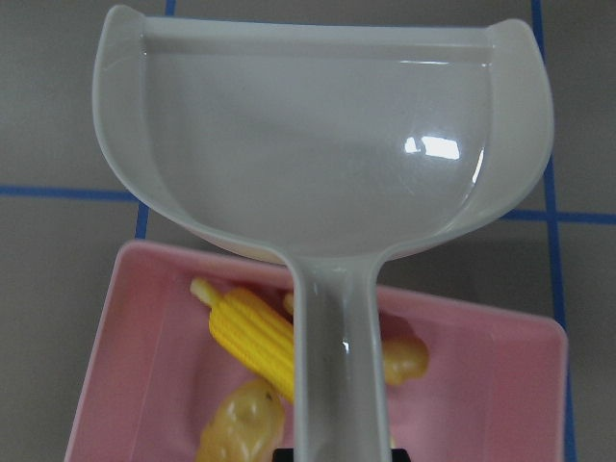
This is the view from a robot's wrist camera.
Seen from the camera, the spot at pixel <299, 194> lies at a depth of 23.7cm.
The distance from the camera to the spot at pixel <57, 410> is 39.6cm.
Of the spot at pixel <112, 442> and the spot at pixel <339, 44>, the more distant from the viewpoint is the spot at pixel <112, 442>.
Looking through the camera, the spot at pixel <20, 107> is about 45.6cm away.
